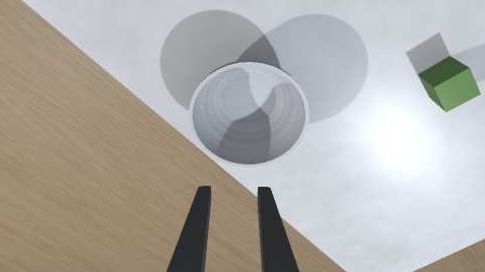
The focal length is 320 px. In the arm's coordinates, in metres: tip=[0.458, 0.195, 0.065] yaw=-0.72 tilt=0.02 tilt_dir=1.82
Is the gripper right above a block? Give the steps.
Block: pixel (450, 83)
Spot straight below the gripper: (239, 76)
Offset right in the picture ~ 0.163 m
Offset up in the picture ~ 0.008 m (as if seen from straight overhead; perspective puts the point's pixel below the landing spot)
Picture right, in the arm's axes = (cos(yaw), sin(yaw)) = (cos(-0.72), sin(-0.72)) = (0.752, -0.659)
Picture up, in the arm's axes = (-sin(yaw), cos(yaw)) = (0.659, 0.752)
Move = offset right * picture right + offset up * picture up = 0.163 * (0.752, -0.659) + 0.008 * (0.659, 0.752) = (0.128, -0.101) m
Target = tip + move = (0.458, 0.195) + (0.128, -0.101) = (0.586, 0.094) m
Distance to move = sqrt(0.128**2 + (-0.101)**2) = 0.163 m
Lined up (within 0.02 m)? 0.163 >= 0.02, so no
